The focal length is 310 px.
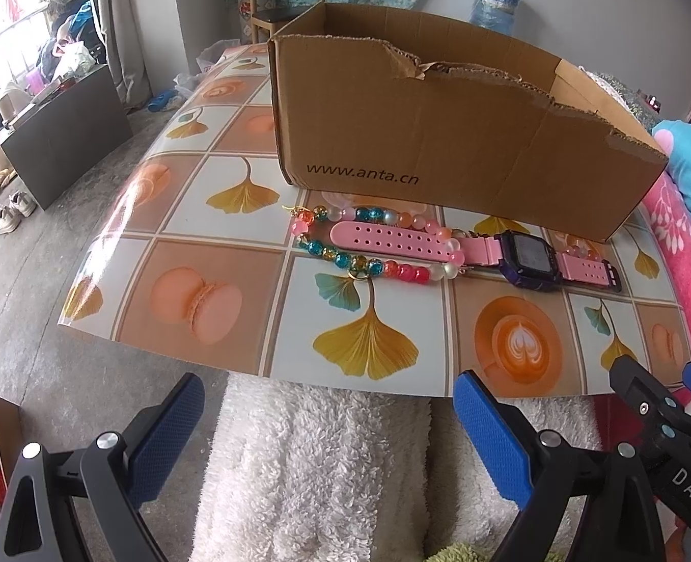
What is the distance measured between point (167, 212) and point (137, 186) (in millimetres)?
59

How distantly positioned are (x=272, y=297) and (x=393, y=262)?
0.072 metres

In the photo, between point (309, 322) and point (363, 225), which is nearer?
point (309, 322)

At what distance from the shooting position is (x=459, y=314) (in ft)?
0.574

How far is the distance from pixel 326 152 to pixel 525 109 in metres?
0.130

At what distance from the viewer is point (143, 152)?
1.009 meters

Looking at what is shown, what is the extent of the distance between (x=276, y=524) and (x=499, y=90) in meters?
0.263

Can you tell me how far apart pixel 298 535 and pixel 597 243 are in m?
0.328

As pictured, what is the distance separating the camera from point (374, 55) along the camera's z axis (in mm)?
132

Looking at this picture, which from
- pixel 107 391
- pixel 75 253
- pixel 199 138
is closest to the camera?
pixel 199 138

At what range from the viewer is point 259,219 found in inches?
8.07

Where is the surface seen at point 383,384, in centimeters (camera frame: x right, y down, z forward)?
(2.0, 5.2, 15.0)

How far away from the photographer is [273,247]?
19.3 cm

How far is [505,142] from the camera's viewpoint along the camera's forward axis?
0.544 feet

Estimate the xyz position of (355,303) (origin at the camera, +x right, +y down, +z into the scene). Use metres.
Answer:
(0.005, 0.012, 0.174)

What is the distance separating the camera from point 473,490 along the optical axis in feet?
0.491

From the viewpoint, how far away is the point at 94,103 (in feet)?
2.645

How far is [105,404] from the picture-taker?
0.513 meters

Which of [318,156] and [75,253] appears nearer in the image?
[318,156]

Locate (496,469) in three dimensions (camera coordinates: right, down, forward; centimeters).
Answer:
(4.4, 5.3, 7.0)

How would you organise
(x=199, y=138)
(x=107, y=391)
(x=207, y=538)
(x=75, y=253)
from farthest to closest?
(x=75, y=253), (x=107, y=391), (x=199, y=138), (x=207, y=538)

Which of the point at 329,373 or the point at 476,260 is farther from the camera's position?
the point at 476,260

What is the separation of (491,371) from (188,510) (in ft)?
2.035
